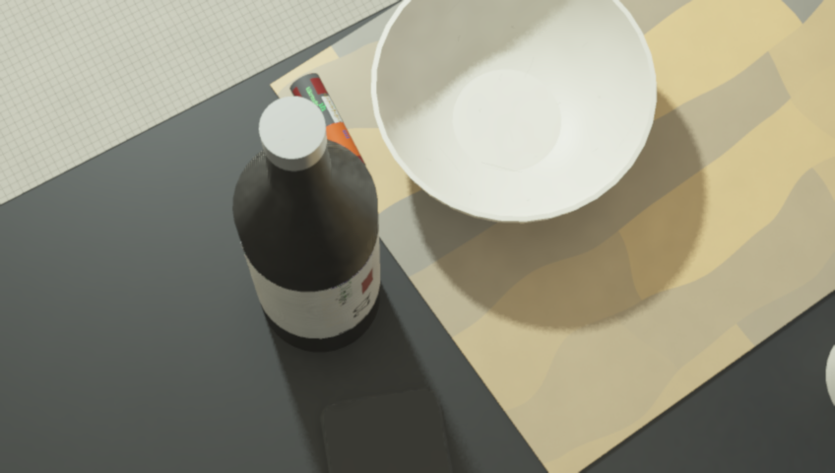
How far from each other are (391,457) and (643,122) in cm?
25.7

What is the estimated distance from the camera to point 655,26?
41.81 inches

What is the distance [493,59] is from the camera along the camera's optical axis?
3.435 feet

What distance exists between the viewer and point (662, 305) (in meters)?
1.01

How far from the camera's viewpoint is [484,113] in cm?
103.8

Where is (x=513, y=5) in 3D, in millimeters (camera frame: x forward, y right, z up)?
(1033, 62, 150)

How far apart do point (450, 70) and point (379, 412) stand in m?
0.23

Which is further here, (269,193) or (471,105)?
(471,105)

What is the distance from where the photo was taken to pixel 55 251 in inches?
39.91

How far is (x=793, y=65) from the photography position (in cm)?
105.5

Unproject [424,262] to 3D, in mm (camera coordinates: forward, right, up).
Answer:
(1013, 5, -17)

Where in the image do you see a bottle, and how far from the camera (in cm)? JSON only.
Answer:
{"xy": [309, 231], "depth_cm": 79.3}

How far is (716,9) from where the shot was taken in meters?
1.07

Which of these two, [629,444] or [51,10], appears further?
[51,10]

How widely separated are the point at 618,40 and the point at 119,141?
80.5cm

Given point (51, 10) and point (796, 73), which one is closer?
point (796, 73)

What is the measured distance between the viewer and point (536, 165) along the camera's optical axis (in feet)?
3.37

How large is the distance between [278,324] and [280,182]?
220 mm
